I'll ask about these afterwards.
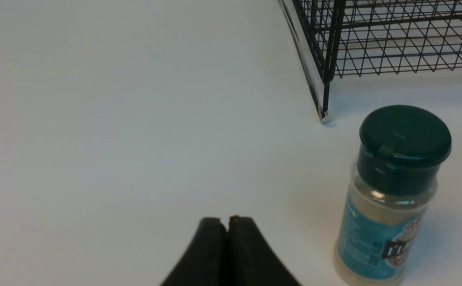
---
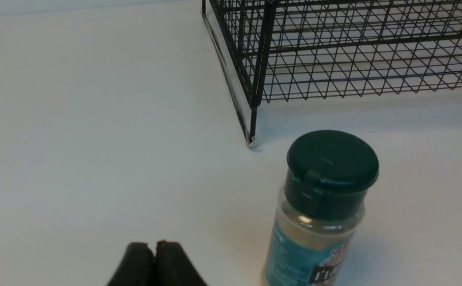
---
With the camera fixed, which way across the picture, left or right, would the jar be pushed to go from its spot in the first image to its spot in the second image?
left
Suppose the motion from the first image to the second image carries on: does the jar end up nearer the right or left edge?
left
